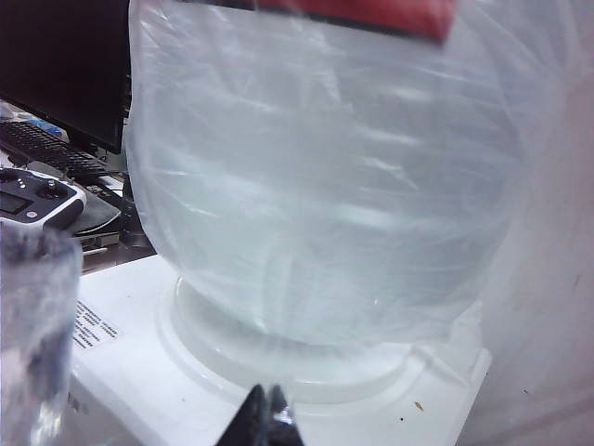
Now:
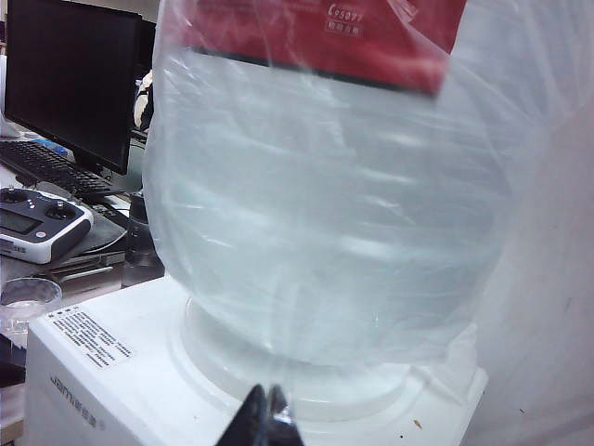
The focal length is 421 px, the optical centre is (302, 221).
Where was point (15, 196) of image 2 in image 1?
[5, 176]
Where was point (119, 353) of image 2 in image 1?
[104, 333]
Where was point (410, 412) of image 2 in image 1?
[411, 393]
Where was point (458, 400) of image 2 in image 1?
[461, 380]
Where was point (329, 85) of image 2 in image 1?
[323, 30]
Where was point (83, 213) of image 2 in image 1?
[75, 192]
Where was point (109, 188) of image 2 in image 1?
[104, 168]
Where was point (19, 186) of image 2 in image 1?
[10, 165]
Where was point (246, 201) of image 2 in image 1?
[232, 165]
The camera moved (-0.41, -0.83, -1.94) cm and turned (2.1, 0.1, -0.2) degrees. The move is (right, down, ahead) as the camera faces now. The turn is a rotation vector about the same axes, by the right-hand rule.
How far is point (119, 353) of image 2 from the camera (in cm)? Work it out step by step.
Match in image 1: (104, 333)
Lens distortion: small
Without the rotation = (104, 333) rotated by (-2.1, -0.1, 0.2) degrees = (101, 349)
Parallax in x = 101 - 119 = -18 px
Pixels from centre = 101 - 302 = -201 px
Depth = (focal length * move right - pixels from centre * move ahead) / parallax = (421 * (-0.41) - (-201) * (-1.94)) / (-18) = (-172.61 - 389.94) / (-18) = -562.55 / (-18) = 31.3 cm
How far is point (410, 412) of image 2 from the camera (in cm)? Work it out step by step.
Match in image 1: (411, 393)
Lens distortion: small
Without the rotation = (411, 393) rotated by (-2.1, -0.1, 0.2) degrees = (411, 412)
Parallax in x = 411 - 410 = 1 px, too small to triangulate
Estimated depth ~ 31.7 cm
